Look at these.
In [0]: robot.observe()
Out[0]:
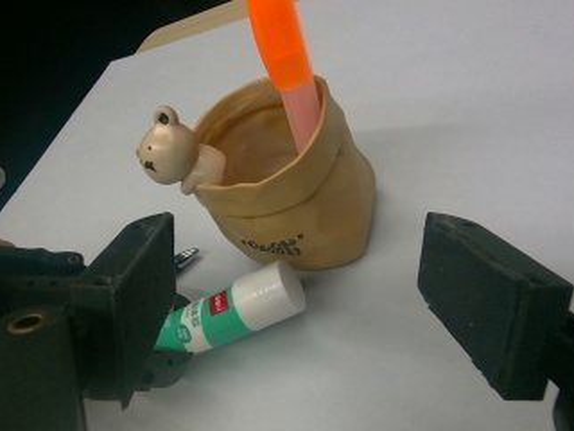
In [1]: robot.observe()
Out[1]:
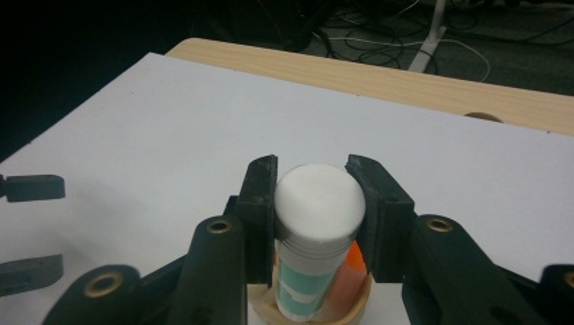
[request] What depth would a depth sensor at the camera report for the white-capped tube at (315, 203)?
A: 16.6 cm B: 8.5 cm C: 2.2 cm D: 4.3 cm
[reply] B
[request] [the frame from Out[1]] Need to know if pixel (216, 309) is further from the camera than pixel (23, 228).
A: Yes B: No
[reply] B
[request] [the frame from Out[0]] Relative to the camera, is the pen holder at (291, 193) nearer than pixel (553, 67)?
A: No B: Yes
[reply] B
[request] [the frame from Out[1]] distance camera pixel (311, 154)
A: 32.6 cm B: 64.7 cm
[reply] A
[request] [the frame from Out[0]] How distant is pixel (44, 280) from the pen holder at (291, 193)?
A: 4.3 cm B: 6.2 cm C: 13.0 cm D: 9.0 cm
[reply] C
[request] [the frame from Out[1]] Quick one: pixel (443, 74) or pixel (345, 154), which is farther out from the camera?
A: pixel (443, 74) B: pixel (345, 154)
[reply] A
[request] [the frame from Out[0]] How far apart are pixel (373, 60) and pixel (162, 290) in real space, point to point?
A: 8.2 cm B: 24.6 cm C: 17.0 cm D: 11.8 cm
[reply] B
